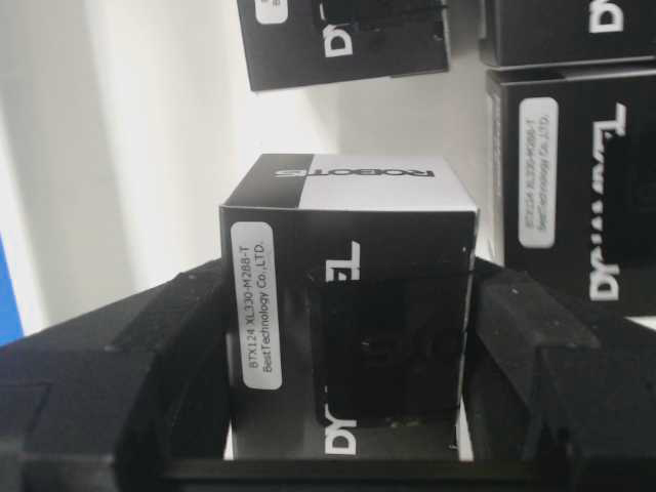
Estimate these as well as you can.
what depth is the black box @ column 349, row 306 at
It's about 12.2 centimeters away.
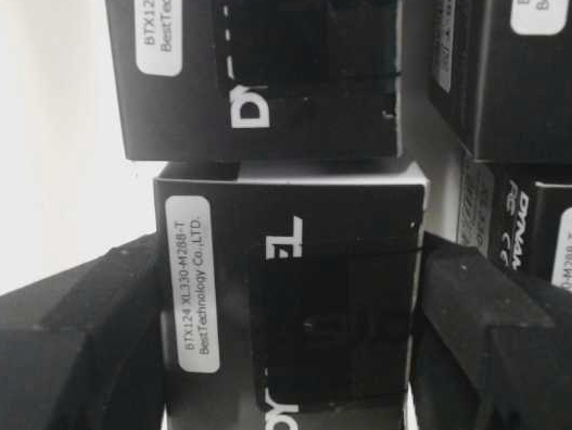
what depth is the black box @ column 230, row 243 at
It's about 12.0 centimeters away.
